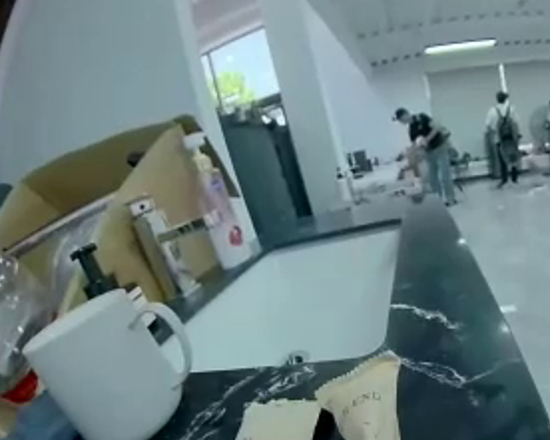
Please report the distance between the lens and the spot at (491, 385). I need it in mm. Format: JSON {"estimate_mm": 111}
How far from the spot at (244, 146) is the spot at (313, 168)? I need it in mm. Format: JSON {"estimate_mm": 578}
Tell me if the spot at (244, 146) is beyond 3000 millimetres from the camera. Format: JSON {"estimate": false}
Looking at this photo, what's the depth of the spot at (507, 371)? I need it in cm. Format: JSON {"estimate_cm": 11.5}
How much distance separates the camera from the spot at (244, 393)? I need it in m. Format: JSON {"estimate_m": 0.193}
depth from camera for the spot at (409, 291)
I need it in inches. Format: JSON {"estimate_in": 9.9}
